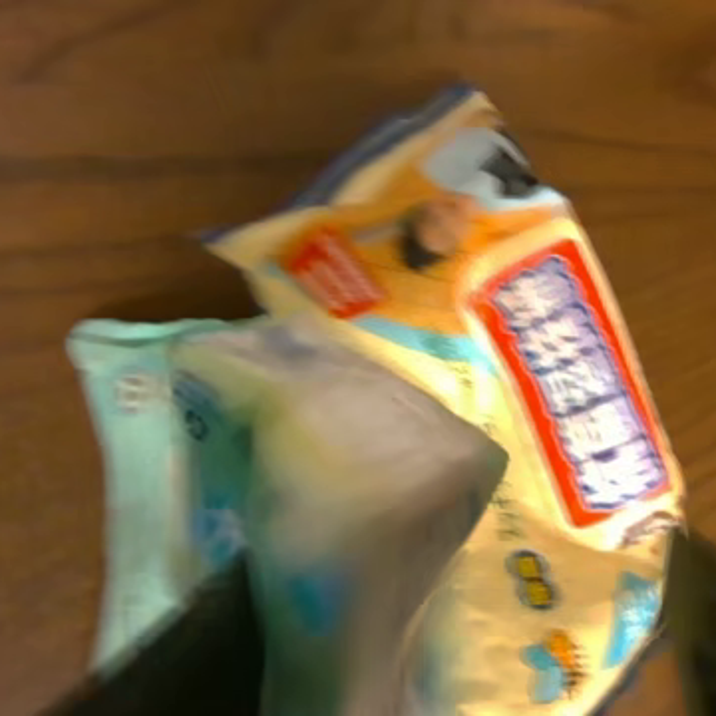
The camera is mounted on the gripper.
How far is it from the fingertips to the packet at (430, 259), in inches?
roughly 4.5 inches
